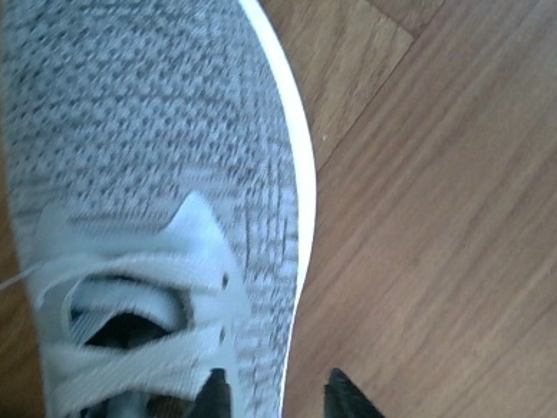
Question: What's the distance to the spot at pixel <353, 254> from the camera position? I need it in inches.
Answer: 9.1 in.

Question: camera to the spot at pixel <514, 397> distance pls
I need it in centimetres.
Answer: 25.0 cm.

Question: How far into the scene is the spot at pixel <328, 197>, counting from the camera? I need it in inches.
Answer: 8.8 in.

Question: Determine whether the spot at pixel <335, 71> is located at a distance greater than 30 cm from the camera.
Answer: Nope.

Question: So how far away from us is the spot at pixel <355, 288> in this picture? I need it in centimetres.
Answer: 23.4 cm.

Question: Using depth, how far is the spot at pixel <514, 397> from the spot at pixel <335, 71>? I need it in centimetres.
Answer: 16.0 cm.

